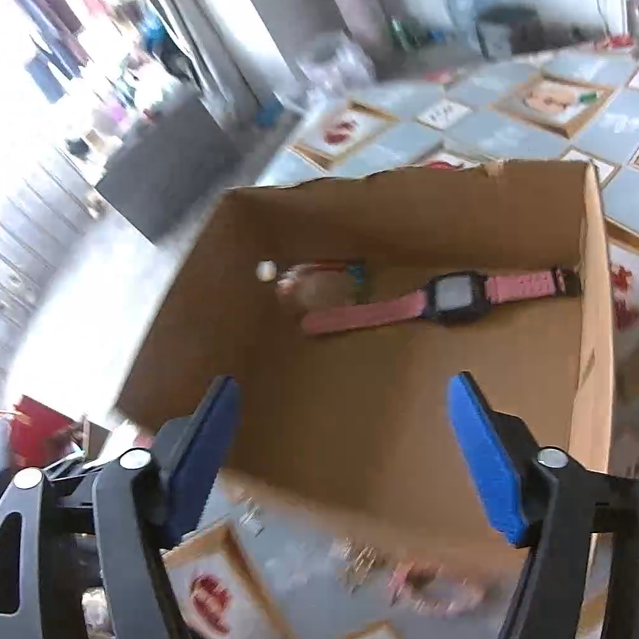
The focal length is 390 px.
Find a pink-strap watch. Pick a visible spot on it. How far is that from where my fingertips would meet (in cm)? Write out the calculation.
Where the fingertips would meet: at (350, 391), depth: about 12.9 cm
Pink-strap watch: at (460, 296), depth: about 27.5 cm
Ahead = object depth - fingertip depth = 27.5 - 12.9 = 14.6 cm
Right of the fingertips: about 8.1 cm
Down from the fingertips: about -2.8 cm
Straight-line distance = sqrt(ahead^2 + right^2 + down^2) = sqrt(14.6^2 + 8.1^2 + (-2.8)^2) = 16.9 cm
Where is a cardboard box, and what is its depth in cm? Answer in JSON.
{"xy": [344, 436], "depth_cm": 26.3}
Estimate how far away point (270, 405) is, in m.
0.30
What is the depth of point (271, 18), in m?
1.39
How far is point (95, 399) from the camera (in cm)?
112.6
